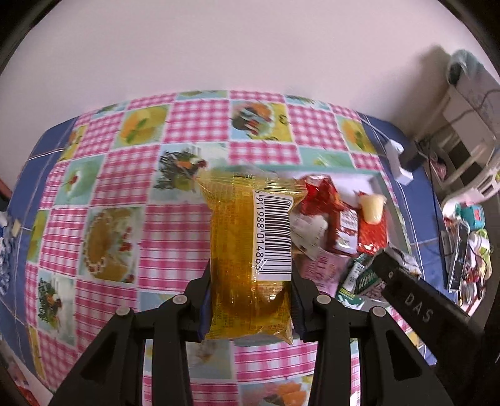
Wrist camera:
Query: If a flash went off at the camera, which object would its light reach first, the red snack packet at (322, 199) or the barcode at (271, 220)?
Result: the barcode
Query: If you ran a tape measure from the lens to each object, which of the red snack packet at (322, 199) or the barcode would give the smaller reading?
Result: the barcode
